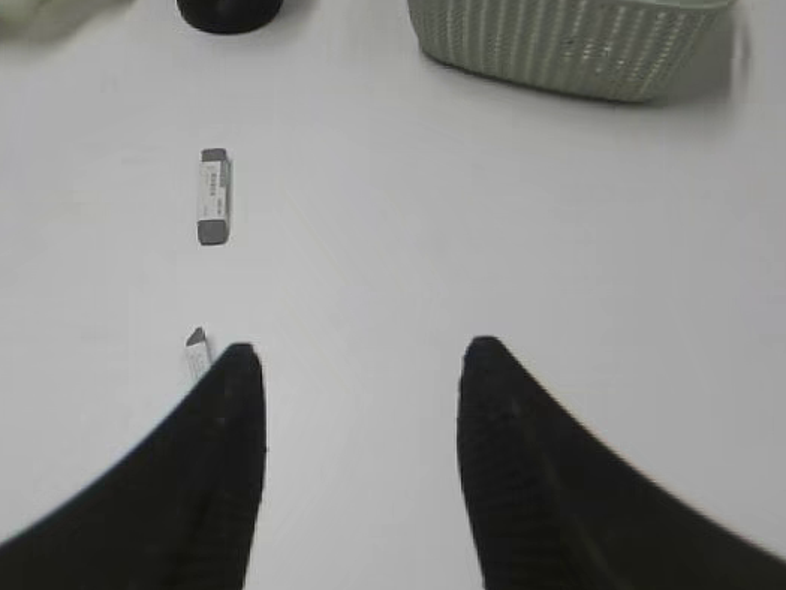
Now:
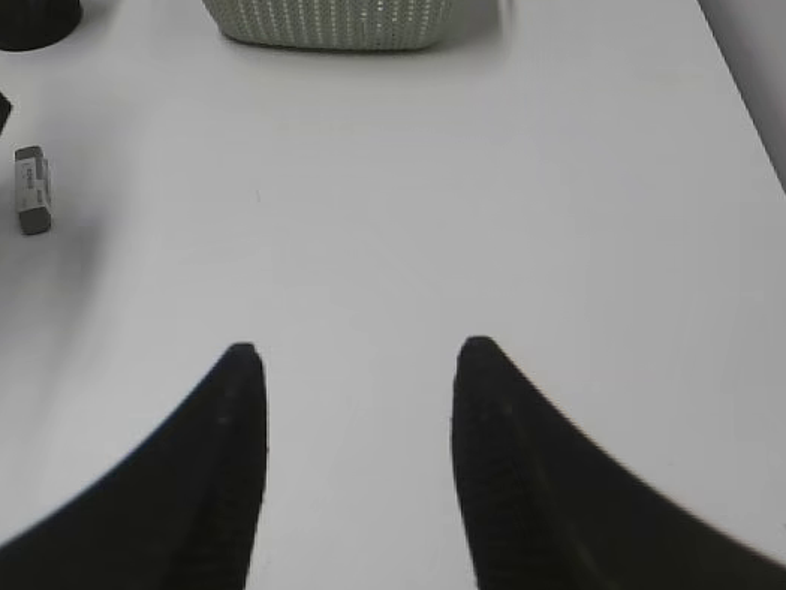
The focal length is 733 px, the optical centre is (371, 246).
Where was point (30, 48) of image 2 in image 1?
[226, 32]
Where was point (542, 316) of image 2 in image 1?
[729, 462]
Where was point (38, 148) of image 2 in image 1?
[224, 151]
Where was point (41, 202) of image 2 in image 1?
[220, 213]
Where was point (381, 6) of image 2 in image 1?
[600, 55]
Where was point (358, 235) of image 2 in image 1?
[535, 317]
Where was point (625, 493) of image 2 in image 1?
on the gripper
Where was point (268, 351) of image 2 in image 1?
[423, 432]
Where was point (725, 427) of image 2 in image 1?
out of view
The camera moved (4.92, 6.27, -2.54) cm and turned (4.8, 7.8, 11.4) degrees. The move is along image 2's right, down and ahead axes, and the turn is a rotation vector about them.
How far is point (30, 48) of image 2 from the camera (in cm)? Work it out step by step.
In image 1: (226, 32)
Lens distortion: small
Without the rotation = (226, 32) rotated by (-4.8, -7.8, -11.4) degrees = (88, 133)
Parallax in y = 133 - 48 = 85 px
Pixels from centre = 133 - 246 = -113 px
Depth = (focal length · move down - pixels from centre · move ahead) / parallax = (733 · 6.27 - (-113) · (-2.54)) / 85 = (4595.91 - 287.02) / 85 = 4308.89 / 85 = 50.7 cm
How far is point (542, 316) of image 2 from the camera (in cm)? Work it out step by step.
In image 1: (729, 462)
Lens distortion: small
Without the rotation = (729, 462) rotated by (-4.8, -7.8, -11.4) degrees = (659, 452)
Parallax in y = 452 - 316 = 136 px
Pixels from centre = 452 - 246 = 206 px
Depth = (focal length · move down - pixels from centre · move ahead) / parallax = (733 · 6.27 - 206 · (-2.54)) / 136 = (4595.91 - (-523.24)) / 136 = 5119.15 / 136 = 37.6 cm
